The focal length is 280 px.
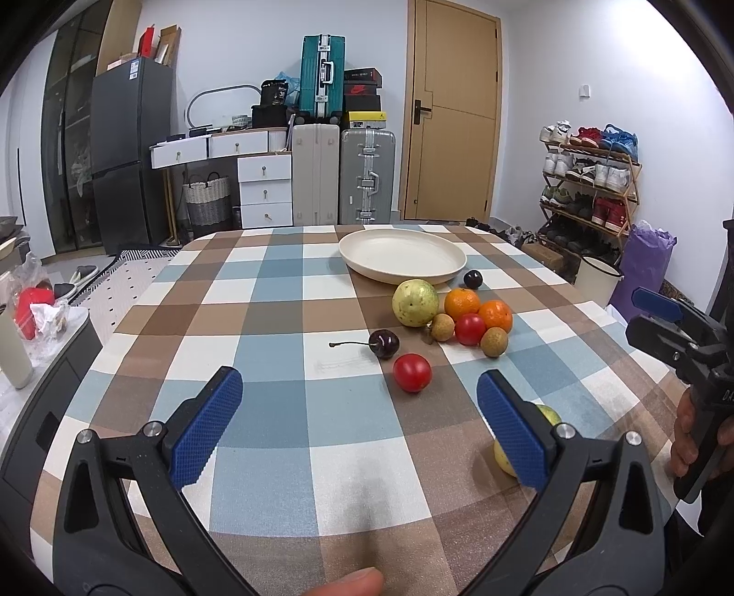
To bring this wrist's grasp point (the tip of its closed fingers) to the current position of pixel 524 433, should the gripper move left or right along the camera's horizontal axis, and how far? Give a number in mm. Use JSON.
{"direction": "right", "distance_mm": 49}

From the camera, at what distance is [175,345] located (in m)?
0.24

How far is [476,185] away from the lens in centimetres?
250.9

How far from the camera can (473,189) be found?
8.249 ft

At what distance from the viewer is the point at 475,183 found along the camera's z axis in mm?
2491

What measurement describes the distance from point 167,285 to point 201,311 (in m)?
0.11

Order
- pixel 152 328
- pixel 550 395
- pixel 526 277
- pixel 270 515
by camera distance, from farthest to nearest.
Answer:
pixel 526 277, pixel 152 328, pixel 550 395, pixel 270 515

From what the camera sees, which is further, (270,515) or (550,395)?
(550,395)

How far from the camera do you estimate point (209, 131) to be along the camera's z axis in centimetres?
146.5

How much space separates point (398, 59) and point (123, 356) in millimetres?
2611

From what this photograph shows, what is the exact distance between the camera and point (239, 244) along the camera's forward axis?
499 millimetres

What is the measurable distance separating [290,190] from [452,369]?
172.1cm

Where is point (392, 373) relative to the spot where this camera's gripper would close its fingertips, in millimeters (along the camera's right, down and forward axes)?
(28, 40, 107)

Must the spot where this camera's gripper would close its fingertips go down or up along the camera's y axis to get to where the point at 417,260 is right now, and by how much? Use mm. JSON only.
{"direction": "up", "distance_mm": 80}

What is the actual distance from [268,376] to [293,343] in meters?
0.05

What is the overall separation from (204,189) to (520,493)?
1977mm

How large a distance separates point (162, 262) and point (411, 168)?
2.11m

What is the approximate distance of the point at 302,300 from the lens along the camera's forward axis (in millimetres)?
338

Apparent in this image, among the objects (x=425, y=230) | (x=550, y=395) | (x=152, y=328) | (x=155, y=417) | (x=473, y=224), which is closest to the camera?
(x=155, y=417)

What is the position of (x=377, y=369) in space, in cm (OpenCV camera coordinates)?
(1.5, 7.2, 24.0)

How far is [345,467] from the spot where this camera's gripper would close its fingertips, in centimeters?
8.7

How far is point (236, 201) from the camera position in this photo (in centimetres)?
179.2

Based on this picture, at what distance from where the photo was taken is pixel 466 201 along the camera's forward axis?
2564 mm

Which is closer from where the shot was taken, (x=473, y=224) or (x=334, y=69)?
(x=334, y=69)

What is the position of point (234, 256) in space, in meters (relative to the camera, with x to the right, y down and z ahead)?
(-0.216, -0.054, 0.452)

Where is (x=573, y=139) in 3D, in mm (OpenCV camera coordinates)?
(1300, -907, 1170)

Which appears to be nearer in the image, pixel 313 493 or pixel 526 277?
pixel 313 493
